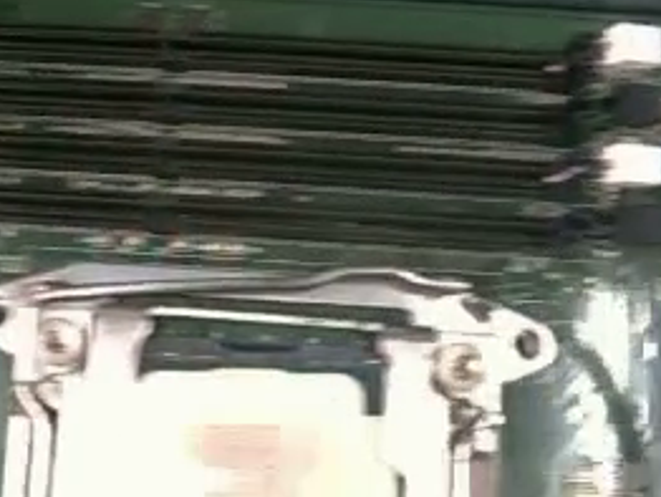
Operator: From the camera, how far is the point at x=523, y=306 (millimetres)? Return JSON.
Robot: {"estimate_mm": 186}
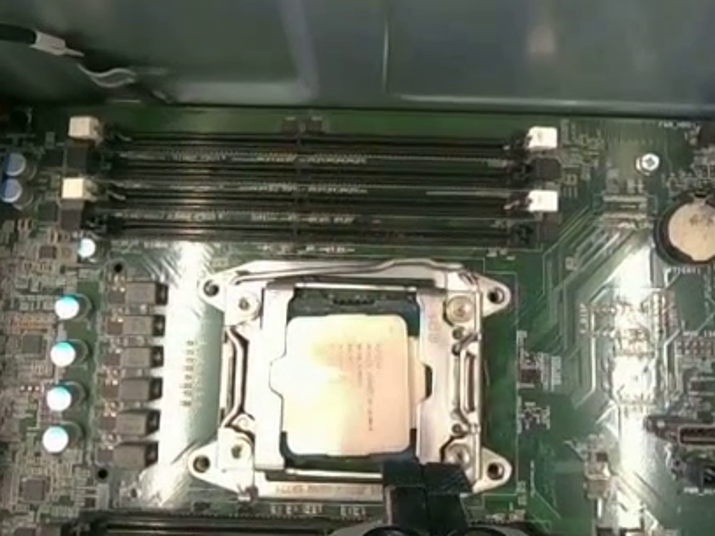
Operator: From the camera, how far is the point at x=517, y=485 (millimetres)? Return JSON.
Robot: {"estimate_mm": 228}
